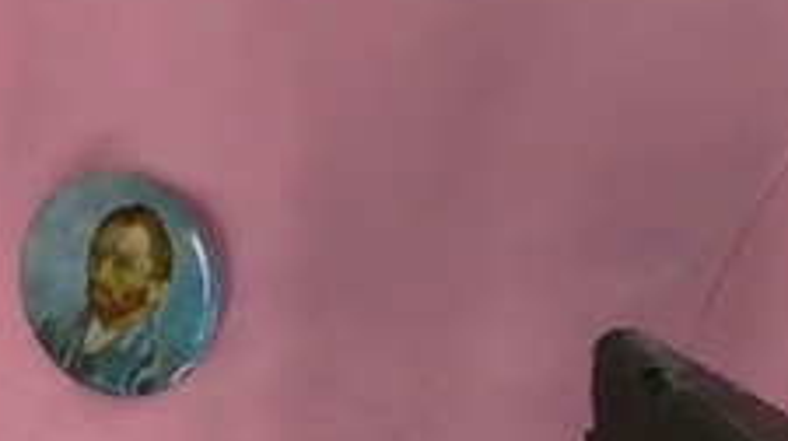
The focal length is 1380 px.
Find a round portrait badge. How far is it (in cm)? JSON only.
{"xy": [120, 253], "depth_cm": 25.6}
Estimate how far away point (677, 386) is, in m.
0.124
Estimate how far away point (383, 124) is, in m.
0.242
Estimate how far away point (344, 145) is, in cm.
24.5
